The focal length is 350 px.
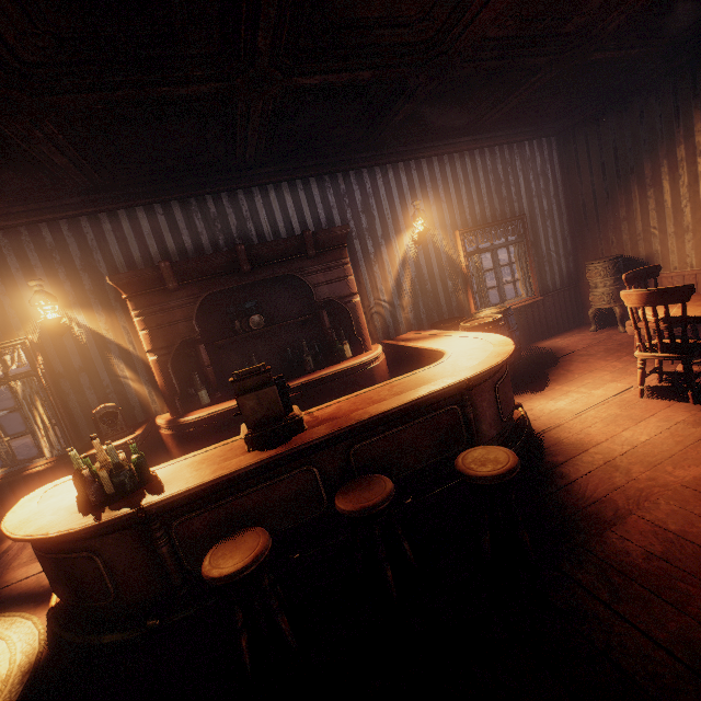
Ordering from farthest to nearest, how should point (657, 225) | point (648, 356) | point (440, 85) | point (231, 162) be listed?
point (657, 225) → point (231, 162) → point (440, 85) → point (648, 356)

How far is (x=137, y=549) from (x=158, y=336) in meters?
2.79

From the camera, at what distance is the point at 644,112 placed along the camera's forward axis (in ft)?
17.9

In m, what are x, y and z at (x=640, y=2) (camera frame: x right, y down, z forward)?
(2.90, -3.48, 3.51)

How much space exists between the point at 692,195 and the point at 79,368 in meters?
9.04

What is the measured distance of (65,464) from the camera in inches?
181

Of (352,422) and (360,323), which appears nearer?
(352,422)

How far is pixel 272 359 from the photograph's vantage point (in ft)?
17.5

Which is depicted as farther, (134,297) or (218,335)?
(218,335)

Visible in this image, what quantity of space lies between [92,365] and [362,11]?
192 inches

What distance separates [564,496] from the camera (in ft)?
9.02

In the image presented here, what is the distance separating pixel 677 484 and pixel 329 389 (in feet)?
11.7

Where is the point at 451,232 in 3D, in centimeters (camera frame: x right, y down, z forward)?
(180, -210, 624)

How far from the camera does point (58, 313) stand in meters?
4.48

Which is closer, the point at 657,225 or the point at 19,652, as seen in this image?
the point at 19,652

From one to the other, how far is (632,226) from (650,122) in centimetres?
154

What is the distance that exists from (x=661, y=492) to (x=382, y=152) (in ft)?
18.0

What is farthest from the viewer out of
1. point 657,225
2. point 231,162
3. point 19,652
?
point 657,225

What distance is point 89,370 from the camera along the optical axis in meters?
4.64

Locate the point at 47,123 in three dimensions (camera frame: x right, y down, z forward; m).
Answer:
(-2.52, -1.89, 2.92)

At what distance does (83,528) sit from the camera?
7.31 feet

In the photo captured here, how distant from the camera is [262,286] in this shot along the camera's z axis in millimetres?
5207

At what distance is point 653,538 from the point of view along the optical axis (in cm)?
221
